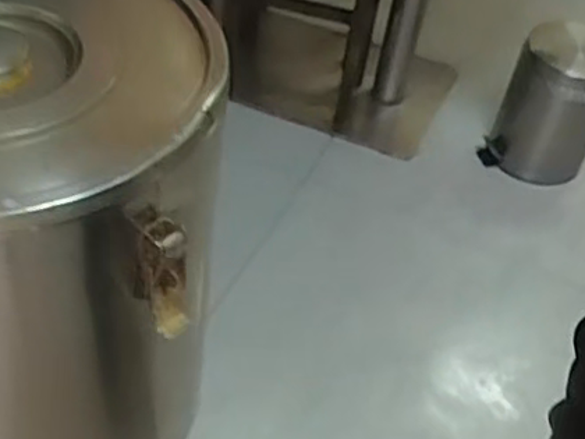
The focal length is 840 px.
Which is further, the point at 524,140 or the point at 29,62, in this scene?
the point at 524,140

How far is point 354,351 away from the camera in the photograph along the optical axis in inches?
56.97

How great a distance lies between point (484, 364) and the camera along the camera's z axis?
1.501 meters

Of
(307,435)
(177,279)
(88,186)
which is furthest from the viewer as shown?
(307,435)

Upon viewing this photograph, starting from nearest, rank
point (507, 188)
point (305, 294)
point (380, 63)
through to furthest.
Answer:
point (305, 294) < point (507, 188) < point (380, 63)

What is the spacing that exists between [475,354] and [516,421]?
5.38 inches

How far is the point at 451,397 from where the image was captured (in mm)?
1443

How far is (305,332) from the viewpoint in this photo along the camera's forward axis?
1440 mm

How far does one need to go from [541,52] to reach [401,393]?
78.5 cm

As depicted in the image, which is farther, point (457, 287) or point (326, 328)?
point (457, 287)

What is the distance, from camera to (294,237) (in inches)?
62.78

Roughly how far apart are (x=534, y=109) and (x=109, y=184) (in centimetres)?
147.1

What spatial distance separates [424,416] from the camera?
142.1cm

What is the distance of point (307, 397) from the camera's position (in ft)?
4.468

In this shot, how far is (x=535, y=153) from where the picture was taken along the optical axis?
6.097 ft

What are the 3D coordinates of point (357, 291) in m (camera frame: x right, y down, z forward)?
(0.118, 0.134, 1.555)

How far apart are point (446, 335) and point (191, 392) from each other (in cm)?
78.8

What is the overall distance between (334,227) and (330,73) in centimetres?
73.1

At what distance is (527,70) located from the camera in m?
1.833

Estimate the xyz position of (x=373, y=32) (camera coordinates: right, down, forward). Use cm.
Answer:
(19.6, -45.4, 210.1)

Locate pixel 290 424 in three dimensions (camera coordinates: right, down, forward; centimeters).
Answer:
(-0.4, 32.8, 133.0)

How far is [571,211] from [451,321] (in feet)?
1.302

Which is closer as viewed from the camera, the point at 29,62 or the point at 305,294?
the point at 29,62
